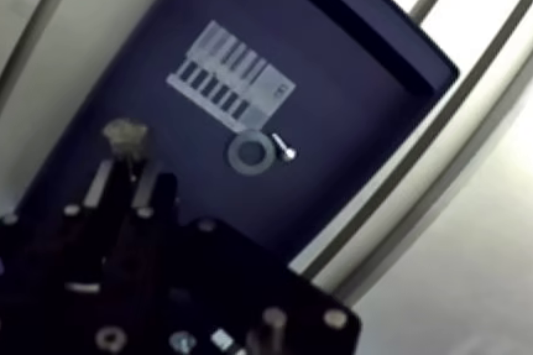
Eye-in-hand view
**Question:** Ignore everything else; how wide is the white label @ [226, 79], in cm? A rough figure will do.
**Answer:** approx. 5 cm

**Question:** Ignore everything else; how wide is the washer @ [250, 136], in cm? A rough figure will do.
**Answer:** approx. 2 cm

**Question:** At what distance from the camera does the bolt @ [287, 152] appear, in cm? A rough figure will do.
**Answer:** approx. 23 cm

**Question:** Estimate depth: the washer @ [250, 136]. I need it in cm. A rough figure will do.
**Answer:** approx. 23 cm

